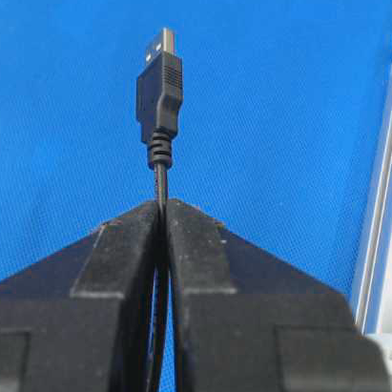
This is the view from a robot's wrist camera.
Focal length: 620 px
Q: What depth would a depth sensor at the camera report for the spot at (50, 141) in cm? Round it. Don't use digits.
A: twenty-six centimetres
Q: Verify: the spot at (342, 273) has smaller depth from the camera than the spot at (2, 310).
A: no
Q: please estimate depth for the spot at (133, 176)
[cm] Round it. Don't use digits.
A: twenty-six centimetres
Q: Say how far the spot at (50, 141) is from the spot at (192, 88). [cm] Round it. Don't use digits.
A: seven centimetres
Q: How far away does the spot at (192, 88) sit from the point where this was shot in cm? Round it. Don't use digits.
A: twenty-eight centimetres
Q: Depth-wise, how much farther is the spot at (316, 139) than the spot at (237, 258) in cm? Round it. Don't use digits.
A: seventeen centimetres
